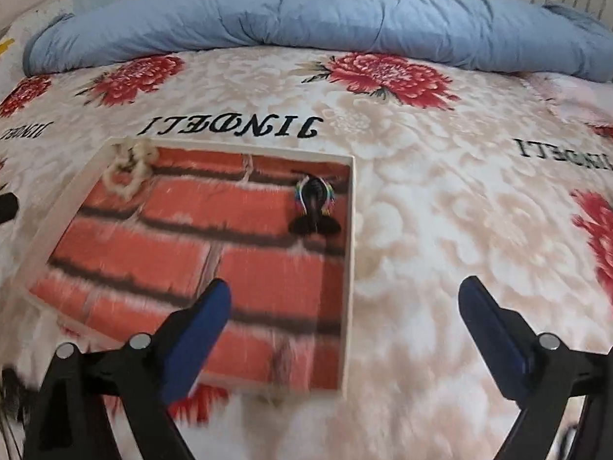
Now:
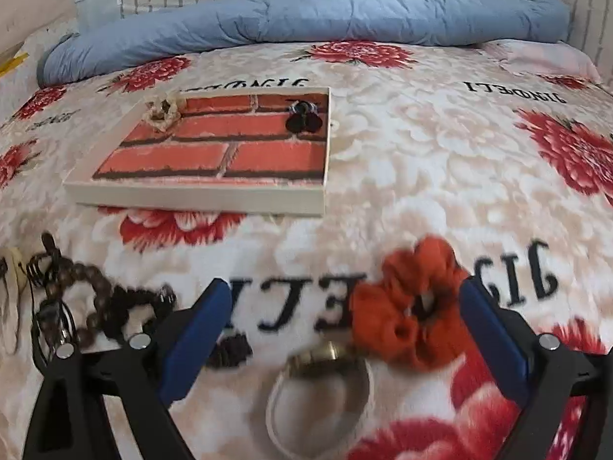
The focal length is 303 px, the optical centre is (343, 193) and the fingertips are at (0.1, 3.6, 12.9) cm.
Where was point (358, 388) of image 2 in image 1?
out of view
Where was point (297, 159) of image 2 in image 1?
[303, 294]
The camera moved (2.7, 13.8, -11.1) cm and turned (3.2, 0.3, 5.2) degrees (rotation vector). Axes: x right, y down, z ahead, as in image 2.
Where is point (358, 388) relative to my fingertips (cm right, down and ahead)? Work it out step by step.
Same point in image 1: out of view, so can't triangulate
Depth ≈ 15.6 cm
Right of the camera ≈ 1.0 cm
Down from the camera ≈ 11.9 cm
From the fingertips = (right, down, depth) - fingertips = (1.0, 11.9, 15.6) - (0.1, 3.6, 12.9) = (0.9, 8.3, 2.7) cm
Would the fingertips close on that exact spot? no
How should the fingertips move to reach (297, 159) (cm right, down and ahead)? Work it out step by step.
Same point in image 1: (303, 294)
Lens distortion: small
Corrected for the turn = (303, 294) rotated by (-3.2, -0.3, -5.2) degrees = (311, 317)
Shift in y = 317 - 159 = 158 px
Pixels from centre = 317 - 193 = 124 px
Depth = (focal length * move down - pixels from centre * move ahead) / shift = (303 * 13.8 - 124 * (-11.1)) / 158 = (4181.4 - (-1376.4)) / 158 = 5557.8 / 158 = 35.2 cm
Right of the camera = (x - centre x) * depth / focal length = (297 - 343) * 35.2 / 303 = -5.3 cm
Down from the camera = (y - centre y) * depth / focal length = (159 - 193) * 35.2 / 303 = -3.9 cm
From the fingertips = (right, down, depth) - fingertips = (-5.3, -3.9, 35.2) - (0.1, 3.6, 12.9) = (-5.4, -7.5, 22.3) cm
Would the fingertips close on that exact spot? no
